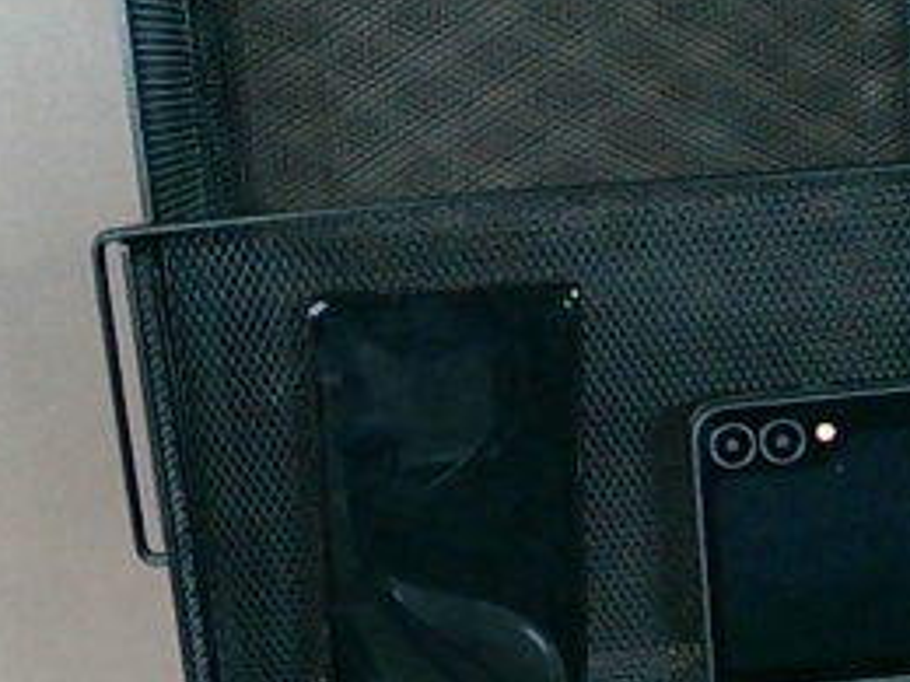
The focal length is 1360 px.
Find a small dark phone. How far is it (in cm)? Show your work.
Position in the image: (442, 386)
Opposite edges: (327, 567), (582, 563)
Size in pixels = sqrt((582 - 327)**2 + (567 - 563)**2) = 255 px
Real size ~ 6.8 cm
Distance = focal length * real size / size in pixels = 1360 * 6.8 / 255 = 36.3 cm
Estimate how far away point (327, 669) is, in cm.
36.9
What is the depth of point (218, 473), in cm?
37.2
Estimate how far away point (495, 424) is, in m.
0.353
